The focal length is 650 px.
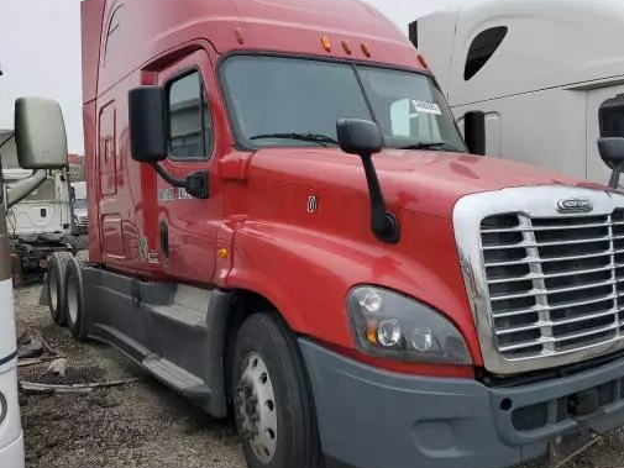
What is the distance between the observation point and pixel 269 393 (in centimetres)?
347

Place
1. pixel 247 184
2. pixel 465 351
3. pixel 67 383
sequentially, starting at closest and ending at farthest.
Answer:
pixel 465 351, pixel 247 184, pixel 67 383

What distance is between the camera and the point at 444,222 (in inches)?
115

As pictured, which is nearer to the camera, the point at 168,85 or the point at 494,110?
the point at 168,85

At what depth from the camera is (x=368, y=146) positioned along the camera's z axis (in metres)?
3.06

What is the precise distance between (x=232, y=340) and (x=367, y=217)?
4.18 feet

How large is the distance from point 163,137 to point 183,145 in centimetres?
60

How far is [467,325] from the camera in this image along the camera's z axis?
2.84 meters

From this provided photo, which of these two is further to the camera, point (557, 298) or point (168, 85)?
point (168, 85)

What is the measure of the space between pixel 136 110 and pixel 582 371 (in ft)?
9.60

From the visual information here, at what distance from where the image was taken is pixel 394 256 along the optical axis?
10.1 ft

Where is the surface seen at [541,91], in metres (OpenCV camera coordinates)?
(2.30, -1.42, 6.44)

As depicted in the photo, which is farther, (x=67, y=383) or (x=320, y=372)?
(x=67, y=383)

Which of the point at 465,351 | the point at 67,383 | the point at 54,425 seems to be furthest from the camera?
the point at 67,383

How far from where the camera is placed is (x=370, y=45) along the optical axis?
4858 mm

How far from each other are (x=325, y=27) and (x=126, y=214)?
7.94 ft

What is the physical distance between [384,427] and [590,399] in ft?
3.46

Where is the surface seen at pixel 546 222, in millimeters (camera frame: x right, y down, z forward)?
(1099, -52, 3018)

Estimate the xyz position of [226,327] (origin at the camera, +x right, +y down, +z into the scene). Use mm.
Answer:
(-511, 564, 3949)

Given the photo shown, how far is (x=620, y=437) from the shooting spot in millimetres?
4178

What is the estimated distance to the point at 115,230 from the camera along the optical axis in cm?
613

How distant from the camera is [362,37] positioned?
488cm

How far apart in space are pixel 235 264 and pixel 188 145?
3.89 ft
